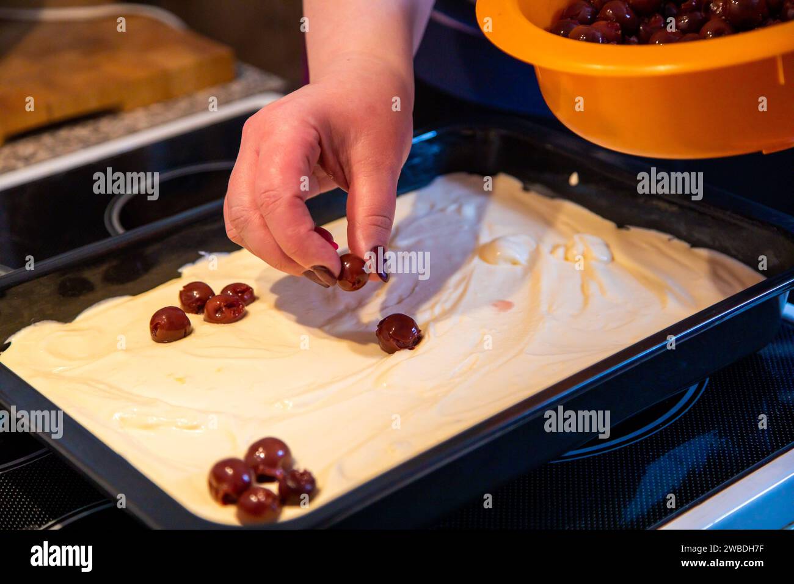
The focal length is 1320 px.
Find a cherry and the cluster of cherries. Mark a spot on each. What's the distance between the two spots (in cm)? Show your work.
Cherry: at (269, 459), depth: about 56.7 cm
Cluster of cherries: at (261, 470), depth: about 56.6 cm
Offset in the image plane: about 0.6 cm
Depth offset = 56.7 - 56.6 = 0.1 cm
Total distance = sqrt(offset in the image plane^2 + depth offset^2) = sqrt(0.6^2 + 0.1^2) = 0.6 cm
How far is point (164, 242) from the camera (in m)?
0.727
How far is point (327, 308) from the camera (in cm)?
71.6
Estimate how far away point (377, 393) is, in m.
0.633
